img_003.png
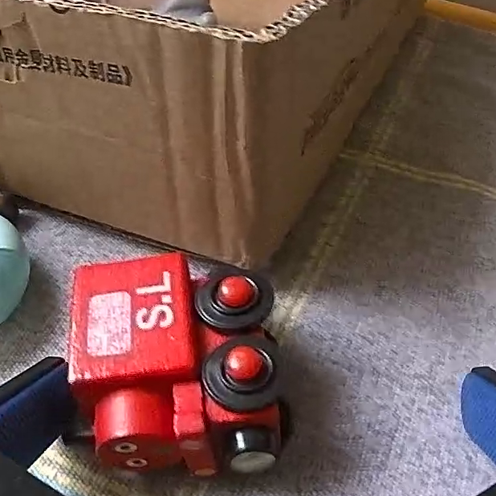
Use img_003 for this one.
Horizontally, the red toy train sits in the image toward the left.
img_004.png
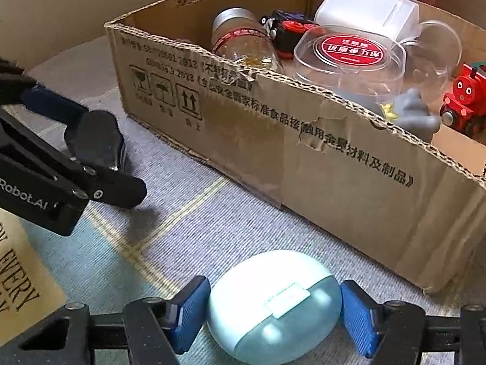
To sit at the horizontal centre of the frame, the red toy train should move left.
